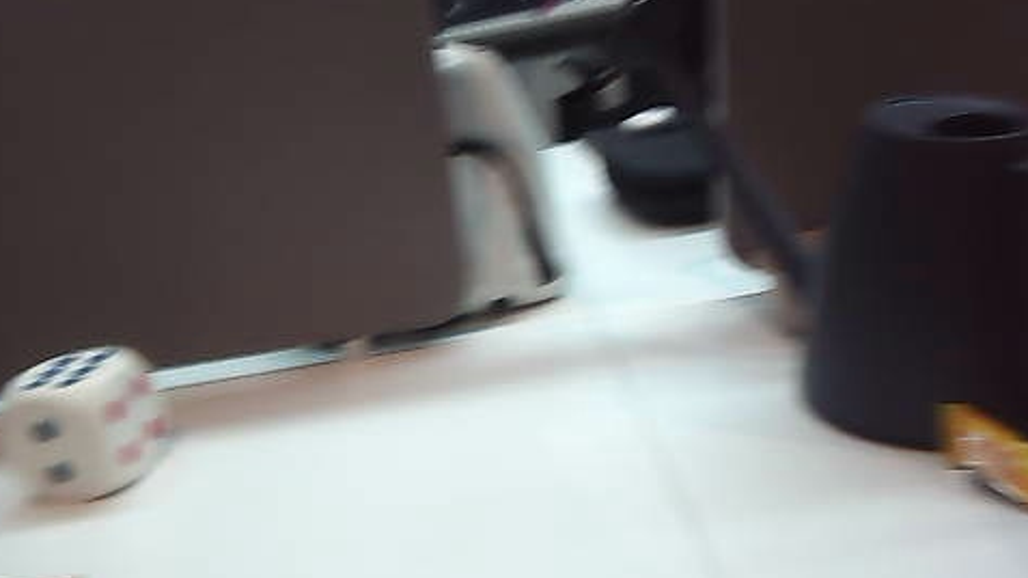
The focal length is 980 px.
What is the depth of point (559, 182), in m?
1.24
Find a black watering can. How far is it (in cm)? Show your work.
Pixel: (929, 287)
Opposite edges: (888, 99), (935, 445)
Apparent span = sqrt((935 - 888)^2 + (445 - 99)^2) = 349 px
True span: about 19.3 cm
Depth = focal length * true span / apparent span = 980 * 19.3 / 349 = 54.2 cm
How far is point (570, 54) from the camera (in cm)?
333.7
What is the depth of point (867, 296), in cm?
54.1
